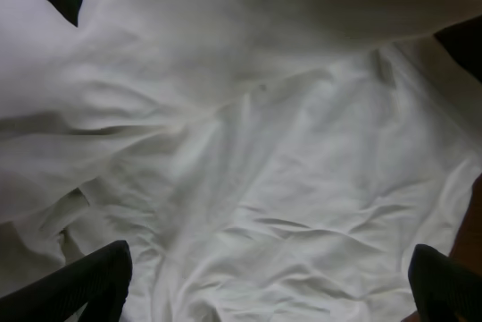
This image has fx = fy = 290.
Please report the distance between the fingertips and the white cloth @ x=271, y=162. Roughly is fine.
approx. 77 mm
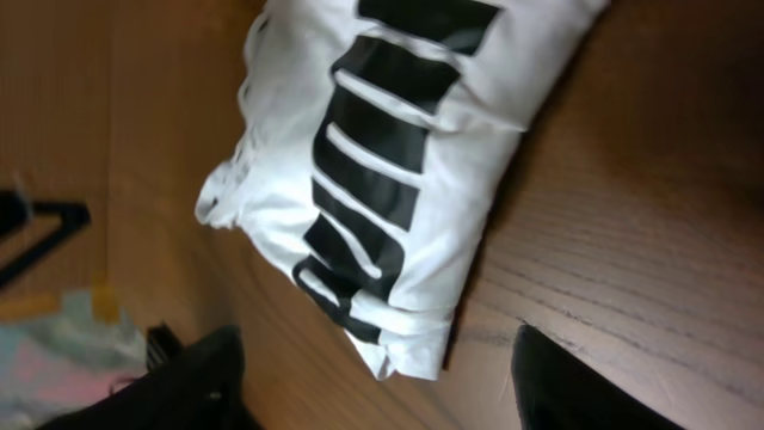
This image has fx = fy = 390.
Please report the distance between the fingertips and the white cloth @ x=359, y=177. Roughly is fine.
approx. 107 mm
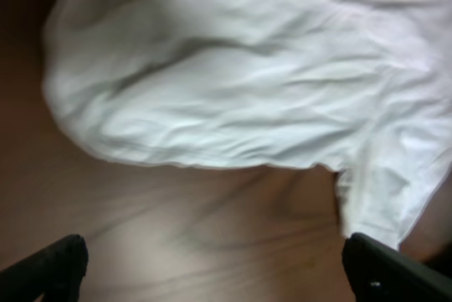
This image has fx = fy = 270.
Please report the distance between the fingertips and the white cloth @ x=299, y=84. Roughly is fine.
approx. 213 mm
